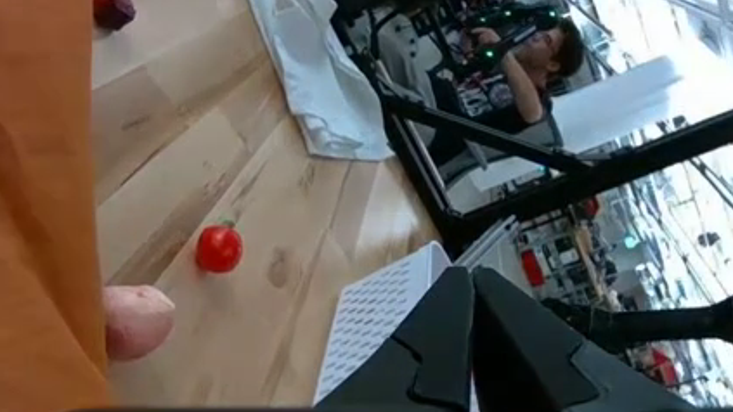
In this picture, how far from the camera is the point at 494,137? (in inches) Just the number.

30

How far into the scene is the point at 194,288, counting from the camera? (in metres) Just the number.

0.31

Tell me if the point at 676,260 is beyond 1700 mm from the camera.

Yes.

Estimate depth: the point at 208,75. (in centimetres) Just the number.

40

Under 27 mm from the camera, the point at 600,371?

No.

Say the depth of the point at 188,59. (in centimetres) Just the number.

38

